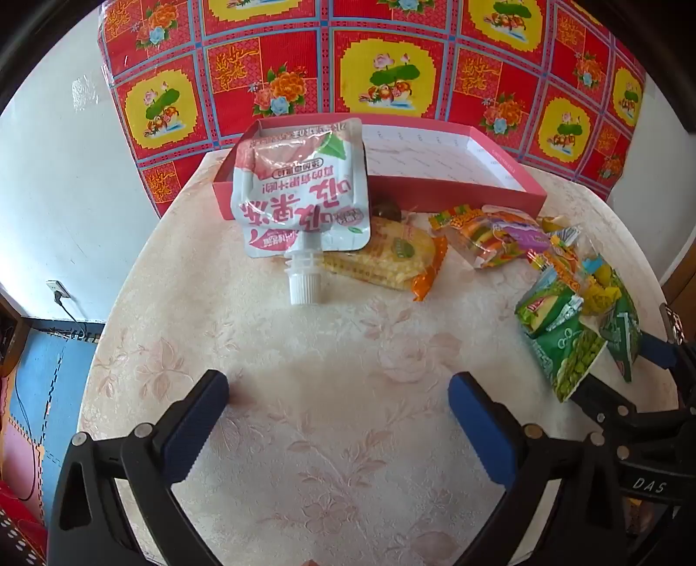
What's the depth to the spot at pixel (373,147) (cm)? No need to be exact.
Around 26 cm.
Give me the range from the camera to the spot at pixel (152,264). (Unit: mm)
Roughly 153 mm from the viewpoint.
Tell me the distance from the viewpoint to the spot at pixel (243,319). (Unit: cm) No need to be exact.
It's roughly 13 cm from the lens.
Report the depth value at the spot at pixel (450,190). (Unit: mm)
About 169 mm from the camera.
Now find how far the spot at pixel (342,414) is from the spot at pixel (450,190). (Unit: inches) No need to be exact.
Looks like 6 in.
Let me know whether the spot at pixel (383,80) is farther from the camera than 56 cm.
no
